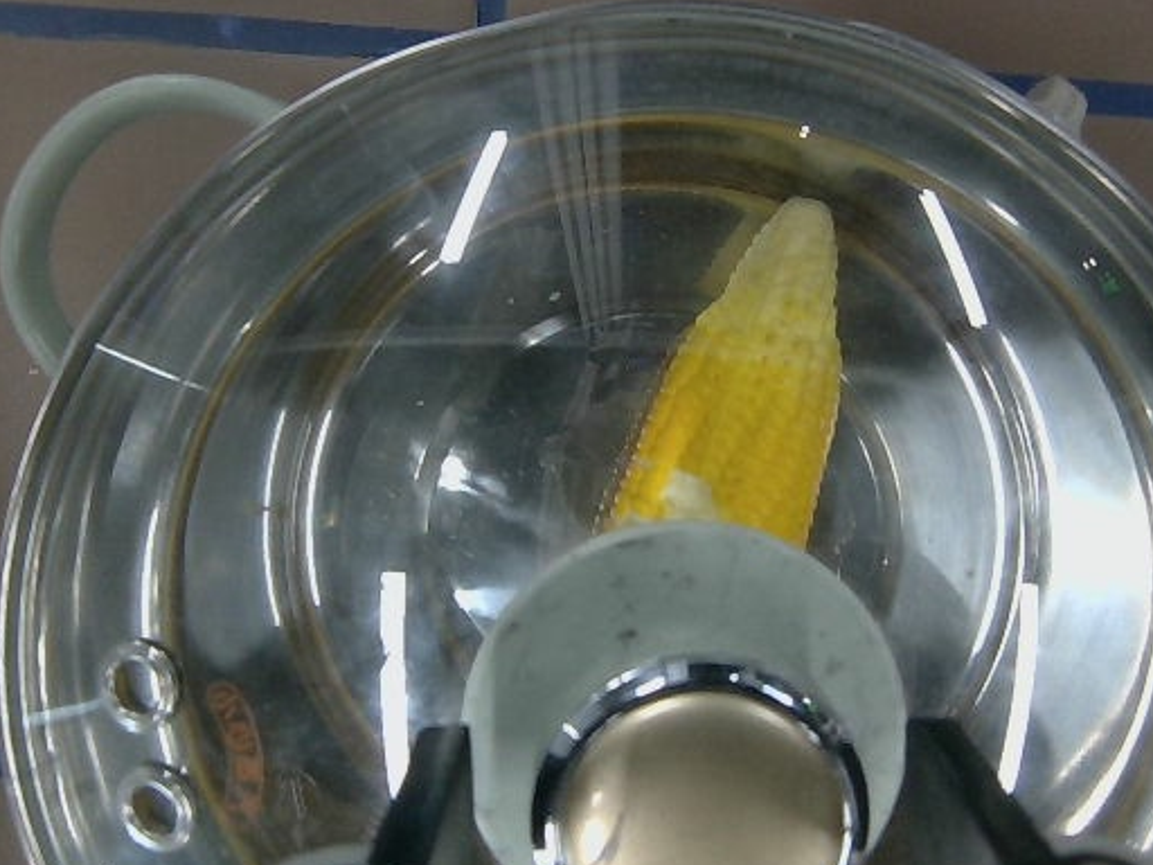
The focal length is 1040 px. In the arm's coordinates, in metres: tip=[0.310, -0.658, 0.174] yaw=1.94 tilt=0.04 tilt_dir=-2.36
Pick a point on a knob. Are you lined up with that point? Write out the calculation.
Knob: pixel (694, 807)
Going straight down, the gripper lands at: (687, 776)
Gap right in the image ≈ 0.000 m
Gap up in the image ≈ 0.006 m (as if seen from straight overhead; perspective puts the point's pixel below the landing spot)
Image right, in the arm's axes = (cos(yaw), sin(yaw)) = (cos(1.94), sin(1.94)) = (-0.361, 0.933)
Image up, in the arm's axes = (-sin(yaw), cos(yaw)) = (-0.933, -0.361)
Move = gap right × image right + gap up × image up = 0.000 × (-0.361, 0.933) + 0.006 × (-0.933, -0.361) = (-0.006, -0.002) m
Goal = tip + move = (0.310, -0.658) + (-0.006, -0.002) = (0.304, -0.660) m
Length of the move = √((-0.006)² + (-0.002)²) = 0.006 m
Lined up (within 0.02 m)? 0.006 < 0.02, so yes
